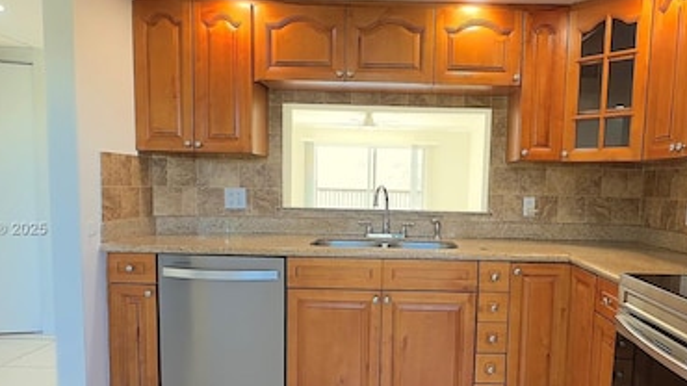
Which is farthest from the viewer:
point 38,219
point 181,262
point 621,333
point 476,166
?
point 38,219

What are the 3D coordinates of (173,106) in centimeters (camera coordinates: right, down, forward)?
(-86, -44, 281)

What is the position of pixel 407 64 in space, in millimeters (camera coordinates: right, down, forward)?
(343, -654, 2630)

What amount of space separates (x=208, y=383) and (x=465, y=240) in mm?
1562

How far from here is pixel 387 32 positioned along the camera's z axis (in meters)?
2.64

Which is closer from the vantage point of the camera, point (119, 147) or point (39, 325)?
point (119, 147)

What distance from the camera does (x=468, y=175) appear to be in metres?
3.02

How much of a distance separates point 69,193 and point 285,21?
1299 millimetres

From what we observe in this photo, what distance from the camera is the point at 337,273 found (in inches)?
96.0

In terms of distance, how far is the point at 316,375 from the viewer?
8.09 feet

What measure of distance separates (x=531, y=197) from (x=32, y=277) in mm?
3666

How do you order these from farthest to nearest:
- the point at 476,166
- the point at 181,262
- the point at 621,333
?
the point at 476,166 → the point at 181,262 → the point at 621,333

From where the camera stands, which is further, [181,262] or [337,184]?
[337,184]

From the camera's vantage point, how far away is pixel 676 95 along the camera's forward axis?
6.47ft

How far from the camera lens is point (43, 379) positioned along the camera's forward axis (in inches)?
126

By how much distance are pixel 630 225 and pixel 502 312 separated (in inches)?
43.4

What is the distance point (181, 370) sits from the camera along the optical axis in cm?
254

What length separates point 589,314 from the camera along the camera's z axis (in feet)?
6.73

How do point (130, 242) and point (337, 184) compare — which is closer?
point (130, 242)

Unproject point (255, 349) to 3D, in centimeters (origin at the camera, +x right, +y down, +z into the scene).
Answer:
(-42, 77, 249)

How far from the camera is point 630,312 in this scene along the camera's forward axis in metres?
1.61

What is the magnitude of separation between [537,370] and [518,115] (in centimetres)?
130

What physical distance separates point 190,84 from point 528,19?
5.81 feet
